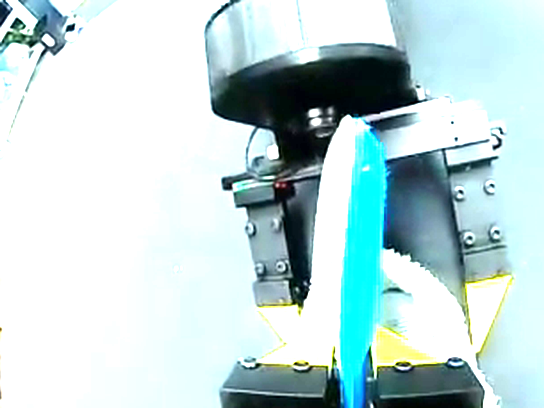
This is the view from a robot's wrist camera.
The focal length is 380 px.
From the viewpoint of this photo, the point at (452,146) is 13.5 cm away.
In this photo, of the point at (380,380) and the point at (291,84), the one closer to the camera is the point at (380,380).
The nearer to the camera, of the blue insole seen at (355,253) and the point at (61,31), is the blue insole seen at (355,253).
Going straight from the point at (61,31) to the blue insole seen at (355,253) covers 370.1 cm.
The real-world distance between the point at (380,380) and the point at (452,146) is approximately 9.8 cm.
